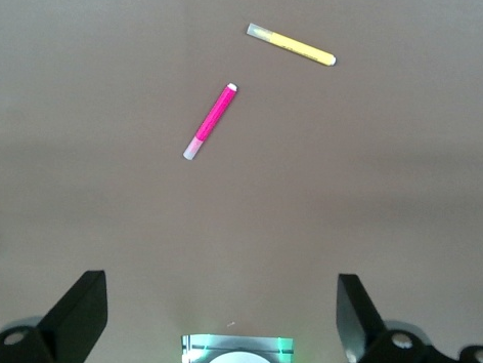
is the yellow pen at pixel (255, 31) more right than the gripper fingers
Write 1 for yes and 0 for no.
1
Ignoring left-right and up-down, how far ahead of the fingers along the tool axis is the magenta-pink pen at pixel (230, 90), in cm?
Moving straight along its axis, the tool tip reaches the level of the magenta-pink pen at pixel (230, 90) after 43.1 cm.
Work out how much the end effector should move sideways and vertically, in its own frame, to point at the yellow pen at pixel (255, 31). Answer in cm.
The in-plane displacement from the gripper axis to the yellow pen at pixel (255, 31) amounts to 1.9 cm right and 16.3 cm up.
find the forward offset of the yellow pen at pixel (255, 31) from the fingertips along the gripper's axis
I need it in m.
The approach depth from the fingertips to the yellow pen at pixel (255, 31) is about 0.418 m.
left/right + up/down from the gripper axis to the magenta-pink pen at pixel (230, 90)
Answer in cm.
To center the magenta-pink pen at pixel (230, 90) on the tool axis, the gripper moves 1.7 cm left and 8.0 cm up.
